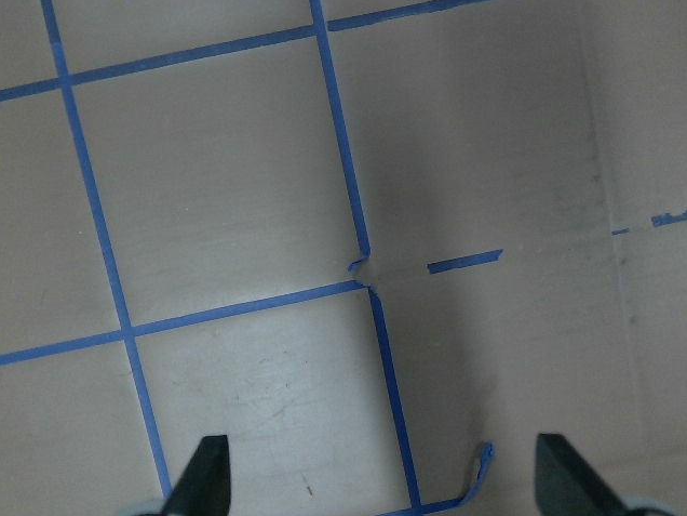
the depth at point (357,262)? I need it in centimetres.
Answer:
48.6
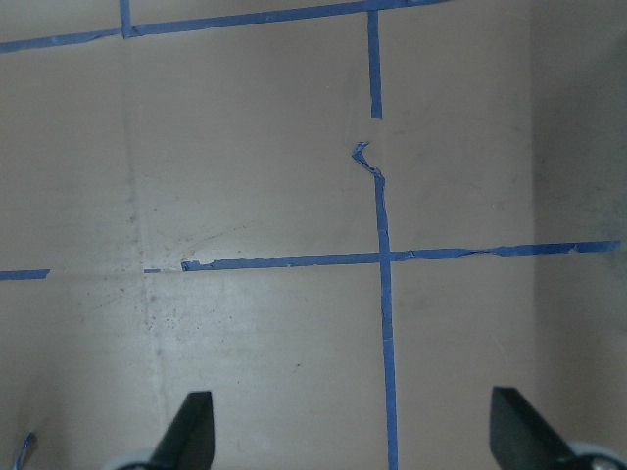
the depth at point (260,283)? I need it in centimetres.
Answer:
46.7
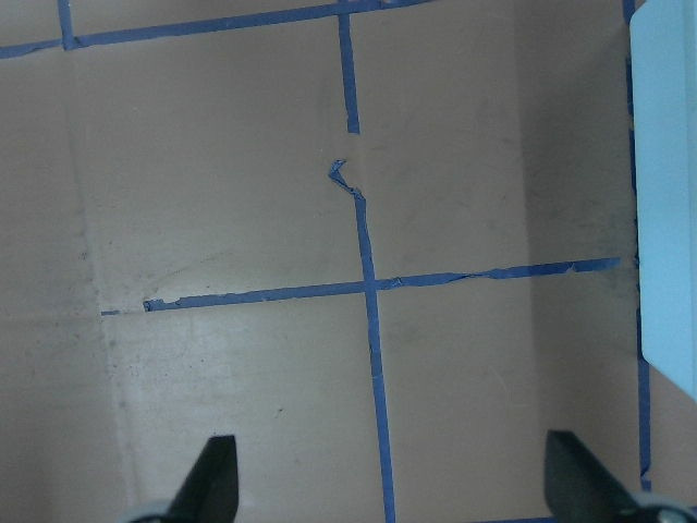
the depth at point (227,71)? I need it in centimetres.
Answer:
43.7
